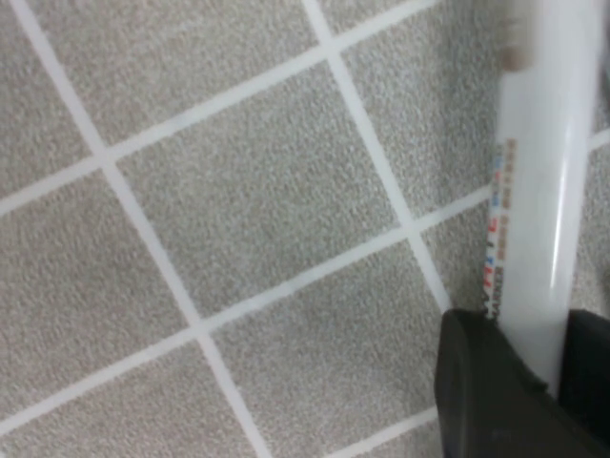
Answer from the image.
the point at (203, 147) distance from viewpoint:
4.4 inches
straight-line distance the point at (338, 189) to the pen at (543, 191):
1.5 inches
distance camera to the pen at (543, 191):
3.8 inches
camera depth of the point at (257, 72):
4.4 inches
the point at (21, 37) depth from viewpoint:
4.3 inches
